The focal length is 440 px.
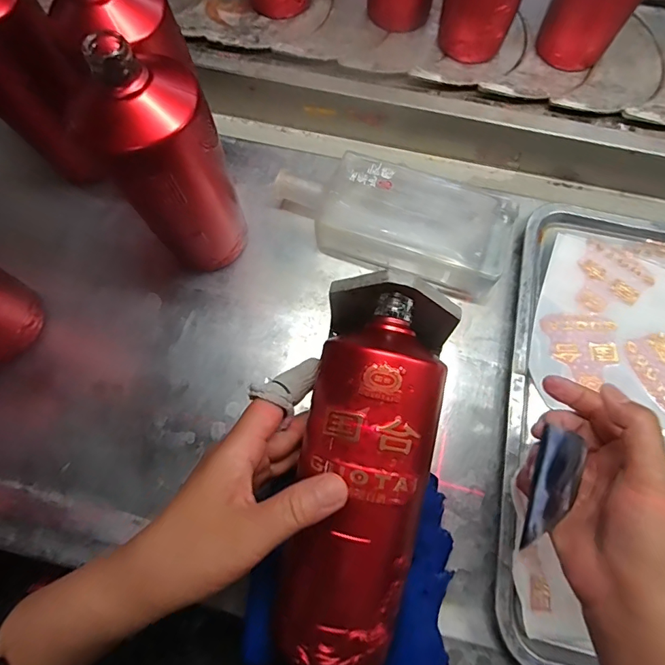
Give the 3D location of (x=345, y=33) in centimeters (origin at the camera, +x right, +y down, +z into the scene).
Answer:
(1.6, -34.9, 48.5)

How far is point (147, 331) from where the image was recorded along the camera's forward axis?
41.3 cm

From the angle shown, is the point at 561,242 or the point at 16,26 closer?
the point at 16,26

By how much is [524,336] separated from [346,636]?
262 mm

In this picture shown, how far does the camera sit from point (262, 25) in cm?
49.1

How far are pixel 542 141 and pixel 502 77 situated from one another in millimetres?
85

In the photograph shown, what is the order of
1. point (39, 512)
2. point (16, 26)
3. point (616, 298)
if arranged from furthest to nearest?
point (616, 298), point (39, 512), point (16, 26)

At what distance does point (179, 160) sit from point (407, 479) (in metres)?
0.24

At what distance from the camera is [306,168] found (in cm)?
47.0

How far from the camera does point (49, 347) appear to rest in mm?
415

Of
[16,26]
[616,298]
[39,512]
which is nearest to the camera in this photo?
[16,26]

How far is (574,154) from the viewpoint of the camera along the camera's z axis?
445 mm

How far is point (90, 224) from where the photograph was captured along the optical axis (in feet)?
1.51

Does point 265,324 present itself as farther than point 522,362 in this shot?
Yes

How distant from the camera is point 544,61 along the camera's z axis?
1.520 feet

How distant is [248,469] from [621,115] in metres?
0.50

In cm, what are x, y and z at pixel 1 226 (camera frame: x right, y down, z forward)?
(-35.6, -11.6, 48.2)

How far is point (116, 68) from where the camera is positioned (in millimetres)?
247

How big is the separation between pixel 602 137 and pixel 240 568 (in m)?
0.48

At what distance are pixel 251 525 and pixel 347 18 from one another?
538mm

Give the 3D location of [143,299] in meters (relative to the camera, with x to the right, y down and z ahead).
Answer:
(-0.177, -0.033, 0.423)

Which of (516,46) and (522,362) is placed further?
(516,46)

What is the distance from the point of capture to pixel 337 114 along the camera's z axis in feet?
1.56
